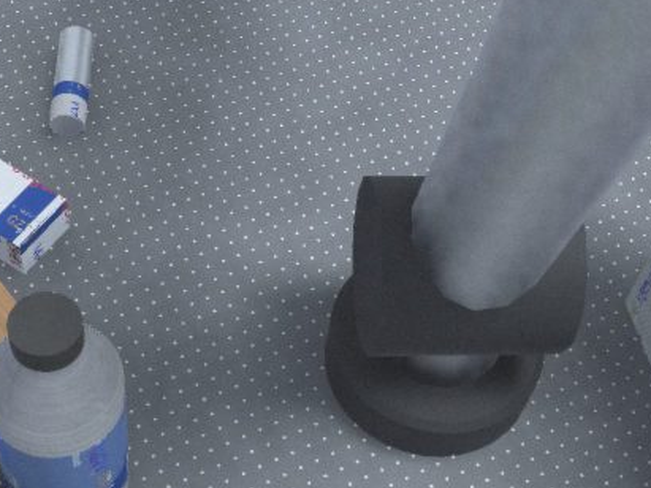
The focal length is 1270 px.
Of the bottle at <57, 417> and the surface at <388, 485>, the one with the larger depth is the surface at <388, 485>.
The actual distance between the surface at <119, 320> and the bottle at <57, 417> is close to 16 centimeters.
Along the camera's viewing axis, the battery at <72, 83> is 74 centimeters out.
The surface at <458, 484> and the battery at <72, 83> are 32 centimeters apart.
Of the surface at <91, 341> and the surface at <119, 320>, the camera is farther from the surface at <119, 320>.
The surface at <56, 216> is farther from the camera than the surface at <19, 388> by 17 centimeters.
